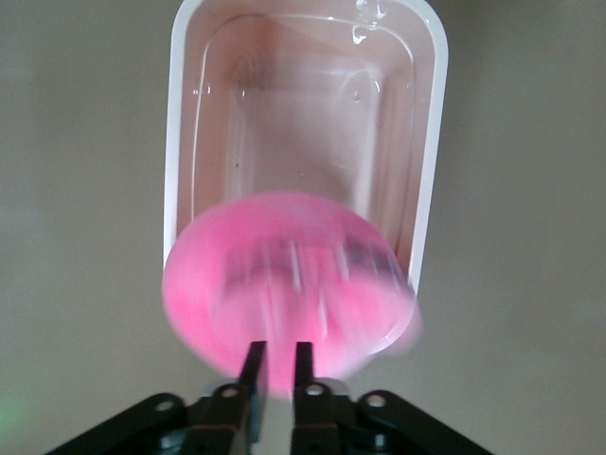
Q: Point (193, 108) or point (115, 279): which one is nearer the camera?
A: point (193, 108)
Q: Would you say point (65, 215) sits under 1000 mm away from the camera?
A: yes
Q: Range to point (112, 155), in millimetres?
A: 458 mm
